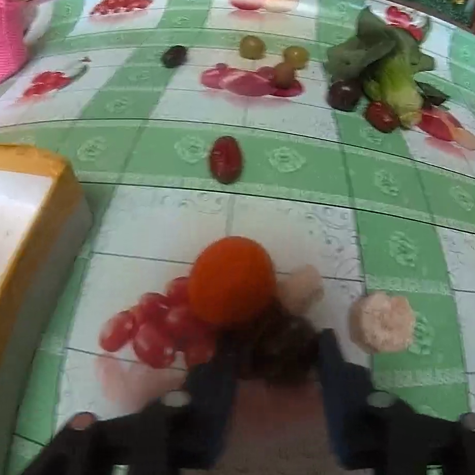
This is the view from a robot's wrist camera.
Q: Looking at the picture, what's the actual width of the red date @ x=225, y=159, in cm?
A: approx. 1.9 cm
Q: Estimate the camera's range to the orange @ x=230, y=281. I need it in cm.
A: approx. 11.1 cm
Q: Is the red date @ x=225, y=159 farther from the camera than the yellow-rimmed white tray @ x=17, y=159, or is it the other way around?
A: the red date
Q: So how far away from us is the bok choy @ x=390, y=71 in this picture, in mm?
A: approx. 221 mm
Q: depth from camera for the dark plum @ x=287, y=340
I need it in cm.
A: approx. 11.3 cm
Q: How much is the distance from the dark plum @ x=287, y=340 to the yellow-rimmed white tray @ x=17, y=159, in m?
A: approx. 0.151 m
